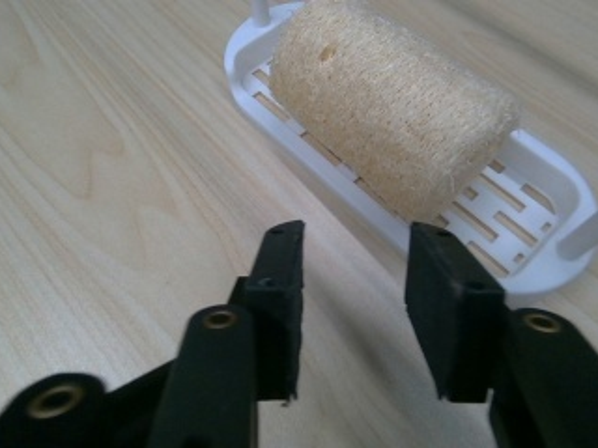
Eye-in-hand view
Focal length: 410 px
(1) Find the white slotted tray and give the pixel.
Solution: (539, 252)
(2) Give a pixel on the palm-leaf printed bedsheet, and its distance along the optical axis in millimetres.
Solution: not found
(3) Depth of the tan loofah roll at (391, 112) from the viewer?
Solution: 122 millimetres
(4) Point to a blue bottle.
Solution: blue bottle not visible
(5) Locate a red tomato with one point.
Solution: not in frame
